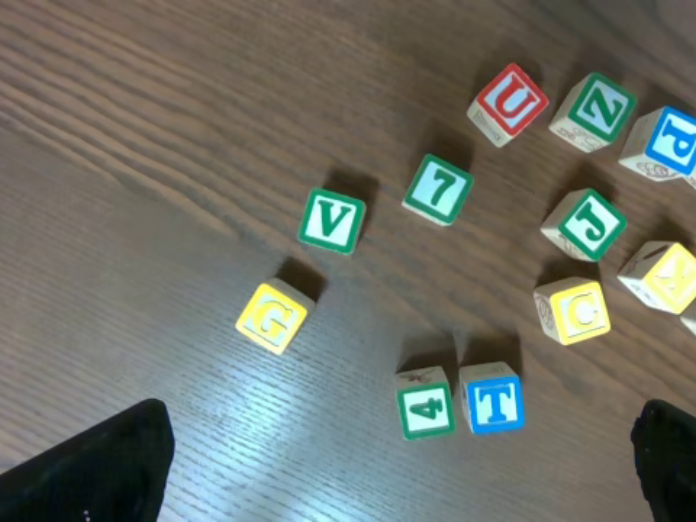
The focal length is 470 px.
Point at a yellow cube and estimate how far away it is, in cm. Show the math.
Position in the image: (277, 309)
Edges: (256, 342), (291, 288)
Apparent size = sqrt((291 - 256)^2 + (342 - 288)^2) = 64 px
Physical size ≈ 3.5 cm
Depth = focal length * physical size / apparent size = 470 * 3.5 / 64 = 25.7 cm
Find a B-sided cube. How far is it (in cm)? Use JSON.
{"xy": [585, 225], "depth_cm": 25.9}
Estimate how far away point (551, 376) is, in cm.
29.5
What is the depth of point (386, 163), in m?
0.284
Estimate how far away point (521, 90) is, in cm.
25.4
